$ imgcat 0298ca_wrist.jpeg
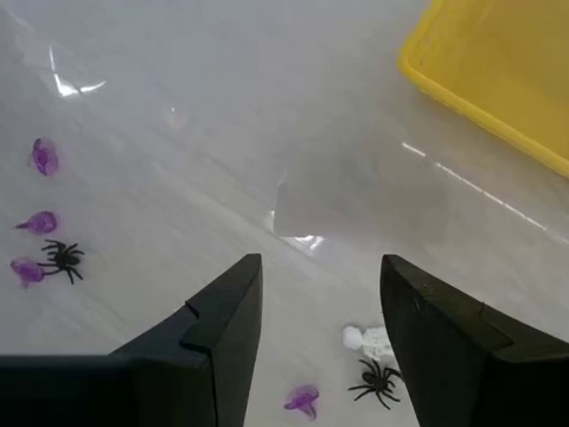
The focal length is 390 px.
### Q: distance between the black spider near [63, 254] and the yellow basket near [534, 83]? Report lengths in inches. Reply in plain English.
That's roughly 12.1 in.

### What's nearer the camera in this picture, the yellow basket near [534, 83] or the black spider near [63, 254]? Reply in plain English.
The yellow basket, by the look of it.

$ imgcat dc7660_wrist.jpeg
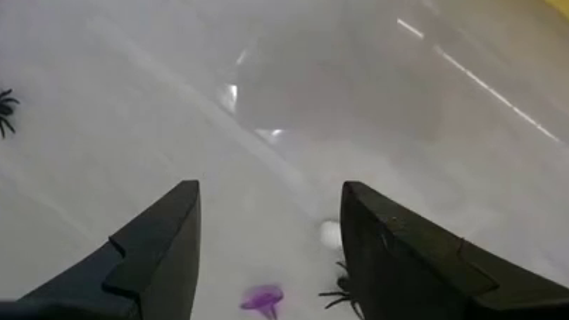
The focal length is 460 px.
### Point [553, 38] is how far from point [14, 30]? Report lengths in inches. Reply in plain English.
Best guess: 10.4 in.

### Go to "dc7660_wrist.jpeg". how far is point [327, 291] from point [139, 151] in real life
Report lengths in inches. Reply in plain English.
That's roughly 4.8 in.

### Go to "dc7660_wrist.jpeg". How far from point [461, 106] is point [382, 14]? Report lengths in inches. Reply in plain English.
My estimate is 2.2 in.

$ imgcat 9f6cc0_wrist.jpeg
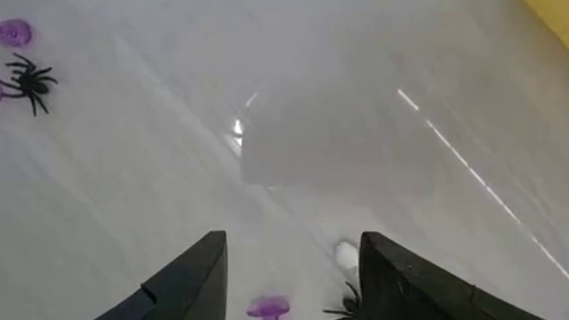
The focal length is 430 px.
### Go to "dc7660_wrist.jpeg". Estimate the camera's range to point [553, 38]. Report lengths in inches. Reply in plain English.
Close to 8.3 in.

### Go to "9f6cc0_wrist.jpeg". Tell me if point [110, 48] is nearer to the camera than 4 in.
no

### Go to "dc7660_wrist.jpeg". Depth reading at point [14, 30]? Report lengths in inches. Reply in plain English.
Its depth is about 9.1 in.

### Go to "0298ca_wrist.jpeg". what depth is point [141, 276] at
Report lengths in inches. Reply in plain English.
Depth: 10.1 in.

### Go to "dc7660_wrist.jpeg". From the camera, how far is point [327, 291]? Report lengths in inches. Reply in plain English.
It's about 9.8 in away.

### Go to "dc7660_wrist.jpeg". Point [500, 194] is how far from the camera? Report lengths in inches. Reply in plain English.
Maybe 9.0 in.

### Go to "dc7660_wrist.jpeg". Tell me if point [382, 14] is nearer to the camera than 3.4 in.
no

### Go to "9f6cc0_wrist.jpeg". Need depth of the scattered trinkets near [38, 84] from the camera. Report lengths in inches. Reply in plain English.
Depth: 9.3 in.

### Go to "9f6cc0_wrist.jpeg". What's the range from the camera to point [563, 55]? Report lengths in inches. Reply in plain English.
Looks like 8.2 in.

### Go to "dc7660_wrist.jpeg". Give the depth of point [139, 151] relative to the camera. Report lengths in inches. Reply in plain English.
Its depth is about 9.5 in.

